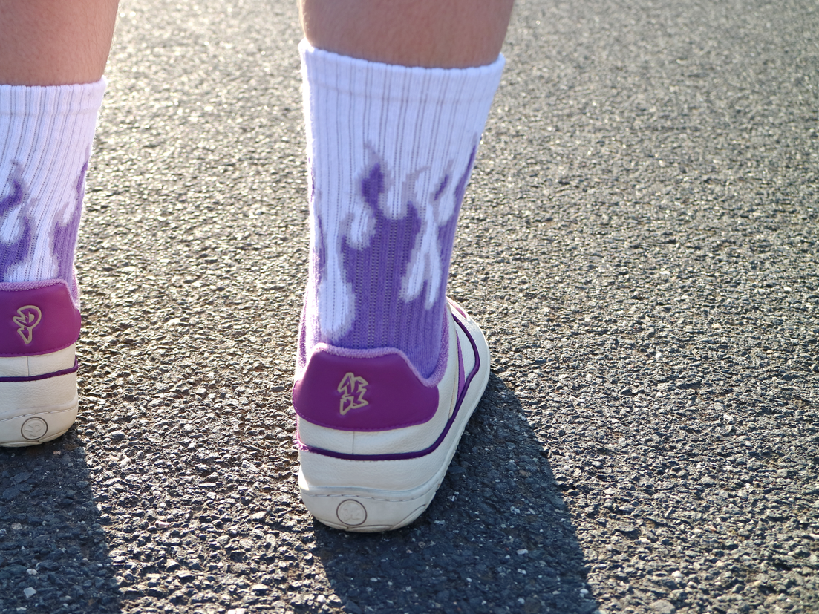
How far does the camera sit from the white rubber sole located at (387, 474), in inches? About 26.5 inches
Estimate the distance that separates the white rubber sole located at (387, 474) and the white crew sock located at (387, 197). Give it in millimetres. About 136 millimetres
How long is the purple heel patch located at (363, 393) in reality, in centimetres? About 6.9 centimetres
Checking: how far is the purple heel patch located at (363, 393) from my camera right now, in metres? About 0.662 metres
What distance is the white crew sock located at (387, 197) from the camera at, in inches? About 25.2 inches
